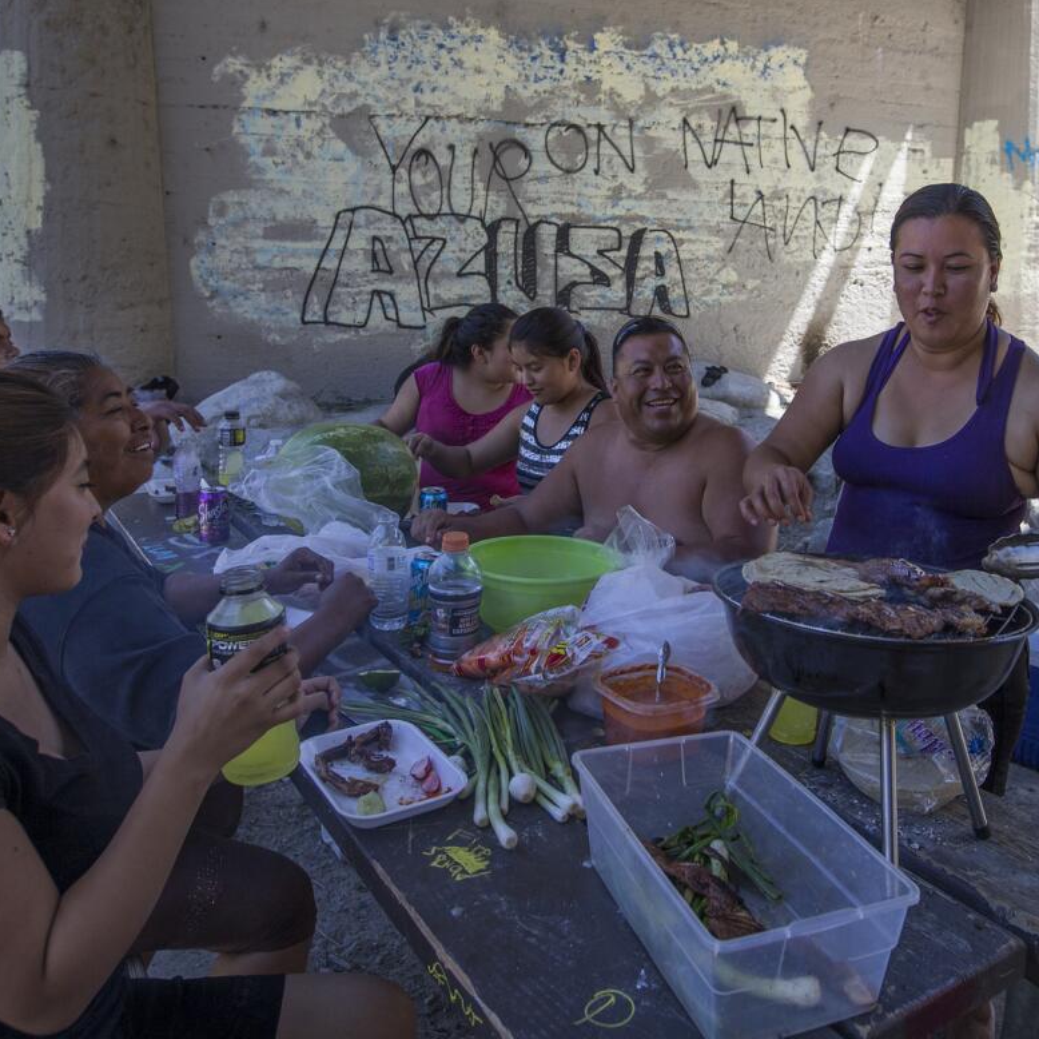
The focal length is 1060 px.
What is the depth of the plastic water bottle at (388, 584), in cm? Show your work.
Endpoints: (389, 521), (388, 632)
Physical span: about 31.4 cm
Apparent span = sqrt((389 - 388)^2 + (632 - 521)^2) = 111 px
Depth = focal length * physical span / apparent span = 1060 * 31.4 / 111 = 299.9 cm
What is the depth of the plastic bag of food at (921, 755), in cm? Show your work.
Endpoints: (829, 757), (992, 745)
Physical span: about 33.4 cm
Apparent span = sqrt((992 - 829)^2 + (757 - 745)^2) = 163 px
Depth = focal length * physical span / apparent span = 1060 * 33.4 / 163 = 217.2 cm
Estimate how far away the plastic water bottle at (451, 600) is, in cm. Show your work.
Endpoints: (450, 531), (450, 669)
Physical span: about 35.6 cm
Apparent span = 669 - 531 = 138 px
Depth = focal length * physical span / apparent span = 1060 * 35.6 / 138 = 273.4 cm
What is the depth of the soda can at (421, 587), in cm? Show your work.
Endpoints: (424, 549), (413, 633)
Physical span: about 23.5 cm
Apparent span = sqrt((424 - 413)^2 + (633 - 549)^2) = 85 px
Depth = focal length * physical span / apparent span = 1060 * 23.5 / 85 = 293.1 cm
